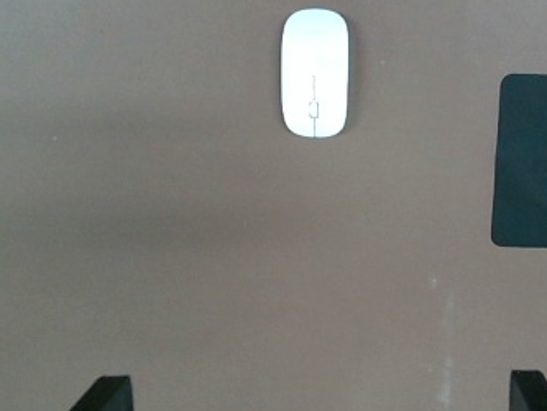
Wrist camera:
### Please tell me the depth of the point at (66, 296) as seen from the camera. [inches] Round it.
About 26 inches from the camera.

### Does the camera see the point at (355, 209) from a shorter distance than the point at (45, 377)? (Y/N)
Y

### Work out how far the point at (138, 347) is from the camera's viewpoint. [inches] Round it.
That's 26 inches.

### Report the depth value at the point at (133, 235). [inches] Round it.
Close to 25 inches.

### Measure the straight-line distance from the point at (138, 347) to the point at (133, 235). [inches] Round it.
I get 5 inches.

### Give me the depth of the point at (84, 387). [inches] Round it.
Looks like 27 inches.

